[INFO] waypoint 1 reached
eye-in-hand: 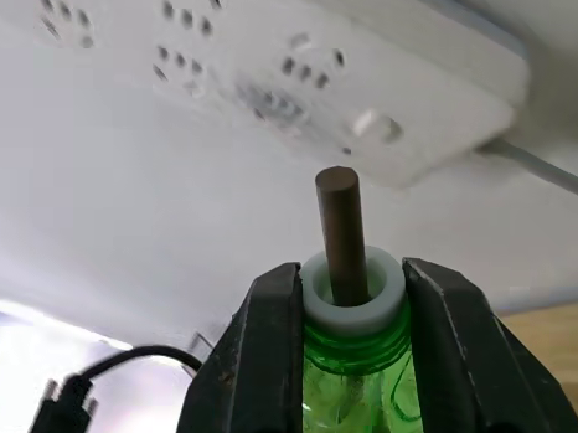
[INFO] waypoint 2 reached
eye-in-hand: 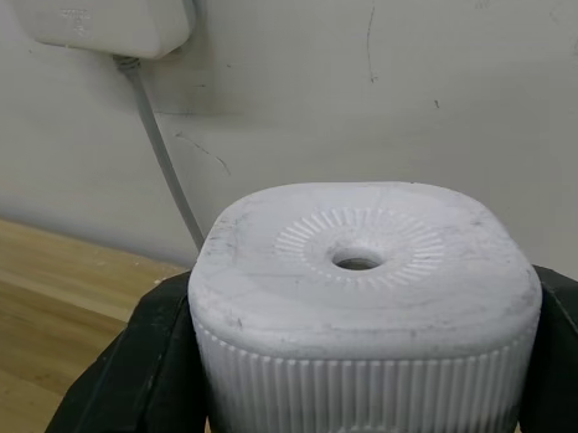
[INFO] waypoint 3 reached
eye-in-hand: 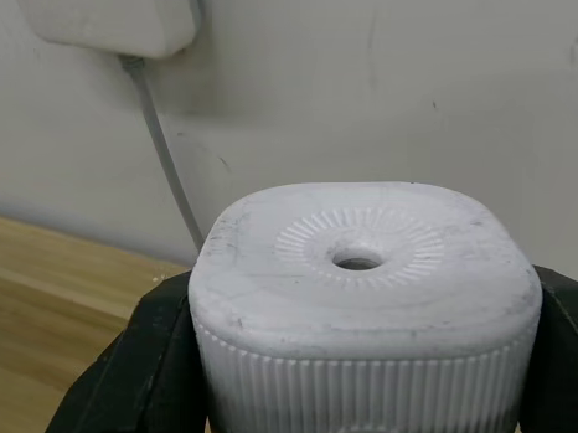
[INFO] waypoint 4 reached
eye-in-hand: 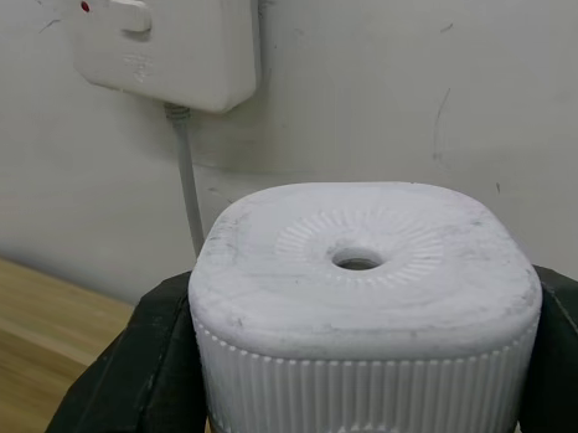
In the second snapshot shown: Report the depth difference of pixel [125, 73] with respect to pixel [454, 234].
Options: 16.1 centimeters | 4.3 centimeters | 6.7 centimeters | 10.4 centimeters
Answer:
16.1 centimeters
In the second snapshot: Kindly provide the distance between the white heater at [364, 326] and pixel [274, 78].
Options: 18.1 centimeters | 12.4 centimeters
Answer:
18.1 centimeters
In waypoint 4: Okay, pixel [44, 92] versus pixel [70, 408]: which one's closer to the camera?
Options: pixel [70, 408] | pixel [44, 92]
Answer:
pixel [70, 408]
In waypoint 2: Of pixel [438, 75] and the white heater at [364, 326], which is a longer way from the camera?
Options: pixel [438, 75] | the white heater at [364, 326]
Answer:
pixel [438, 75]
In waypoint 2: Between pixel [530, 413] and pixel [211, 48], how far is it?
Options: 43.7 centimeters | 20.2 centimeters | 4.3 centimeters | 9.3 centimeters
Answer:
20.2 centimeters
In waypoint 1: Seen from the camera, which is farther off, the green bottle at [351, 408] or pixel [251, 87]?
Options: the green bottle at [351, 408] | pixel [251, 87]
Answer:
pixel [251, 87]
